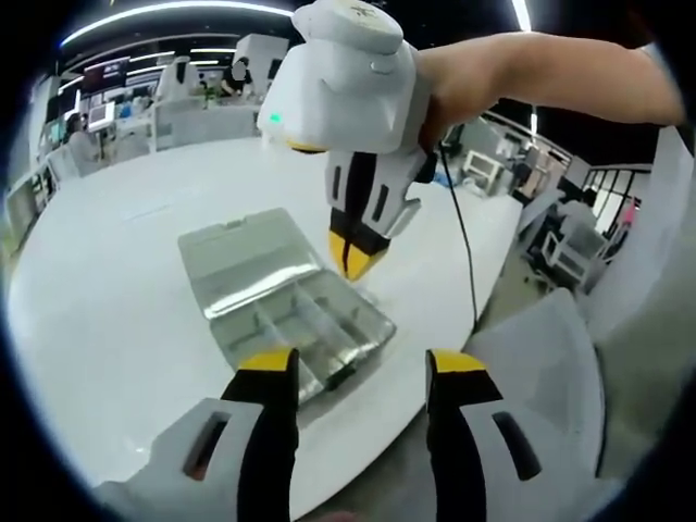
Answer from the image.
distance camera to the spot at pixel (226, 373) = 0.190 m
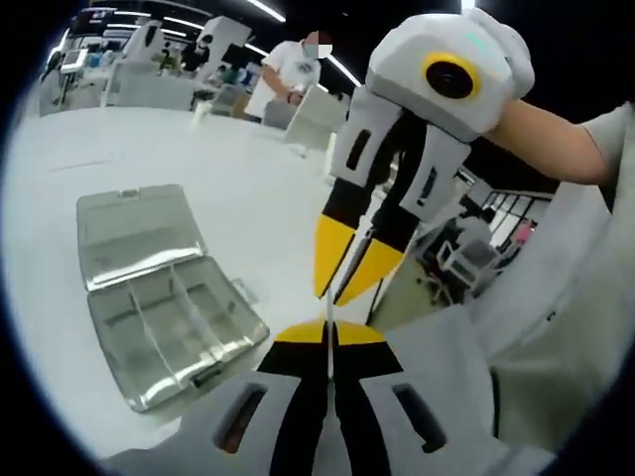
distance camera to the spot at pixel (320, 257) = 0.115 m
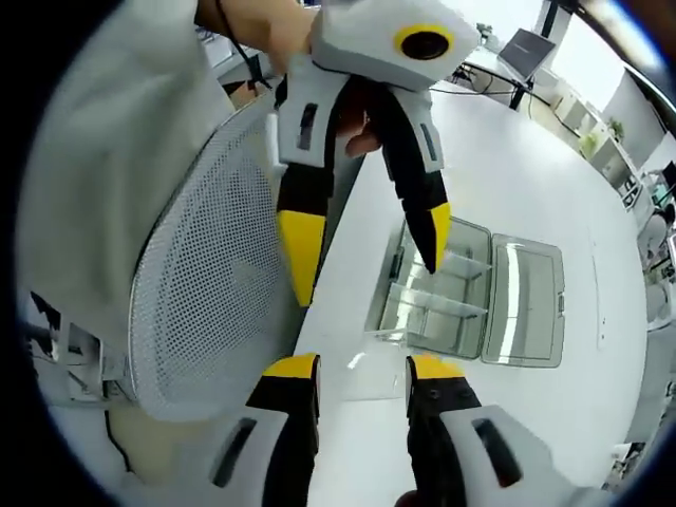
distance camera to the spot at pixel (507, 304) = 0.219 m
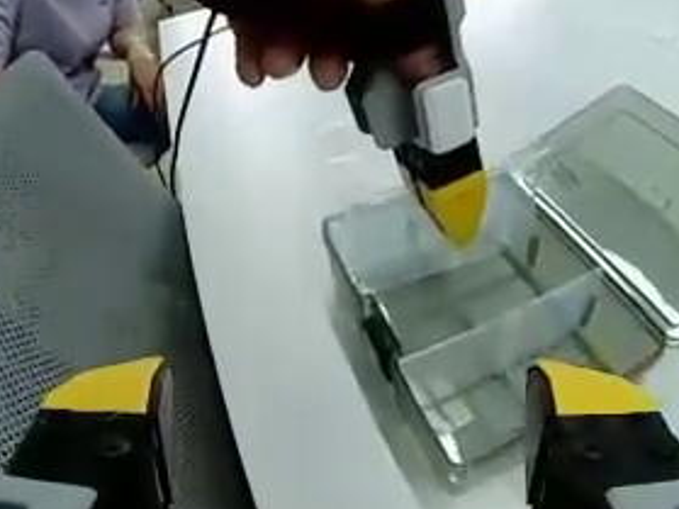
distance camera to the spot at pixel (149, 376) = 0.107 m
